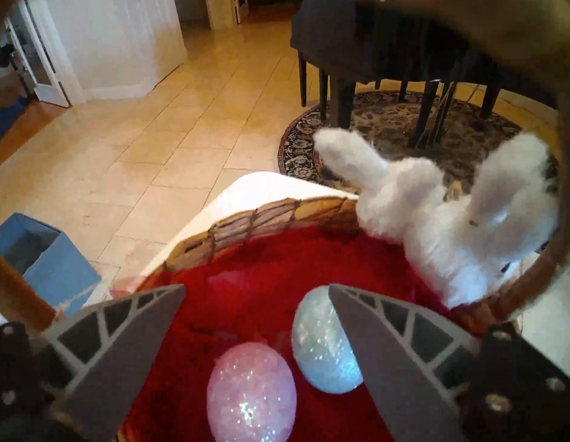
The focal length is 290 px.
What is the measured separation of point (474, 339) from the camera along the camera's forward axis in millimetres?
74

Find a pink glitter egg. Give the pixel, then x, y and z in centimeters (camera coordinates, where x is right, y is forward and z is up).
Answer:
(251, 401), at (-1.2, 11.4, -7.3)

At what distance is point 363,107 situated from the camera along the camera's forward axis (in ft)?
6.981

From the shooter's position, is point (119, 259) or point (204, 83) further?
point (204, 83)

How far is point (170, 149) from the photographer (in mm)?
1922

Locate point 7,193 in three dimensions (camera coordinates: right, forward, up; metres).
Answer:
(-1.958, 1.689, 0.176)

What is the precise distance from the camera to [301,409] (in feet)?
0.453

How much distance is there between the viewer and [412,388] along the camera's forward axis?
0.070m

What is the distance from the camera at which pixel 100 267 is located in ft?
4.220

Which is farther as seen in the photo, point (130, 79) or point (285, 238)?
point (130, 79)

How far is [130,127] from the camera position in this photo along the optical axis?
85.52 inches

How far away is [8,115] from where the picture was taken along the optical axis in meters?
2.599

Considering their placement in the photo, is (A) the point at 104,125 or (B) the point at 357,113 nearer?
(B) the point at 357,113

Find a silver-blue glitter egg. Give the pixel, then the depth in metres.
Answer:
(322, 343), 0.136 metres

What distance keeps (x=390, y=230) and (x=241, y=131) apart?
2006mm

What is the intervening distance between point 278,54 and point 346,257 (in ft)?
11.248

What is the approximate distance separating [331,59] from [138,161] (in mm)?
1396

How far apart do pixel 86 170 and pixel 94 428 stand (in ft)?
7.259

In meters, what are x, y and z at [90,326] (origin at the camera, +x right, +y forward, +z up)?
(-0.058, 0.079, -0.032)
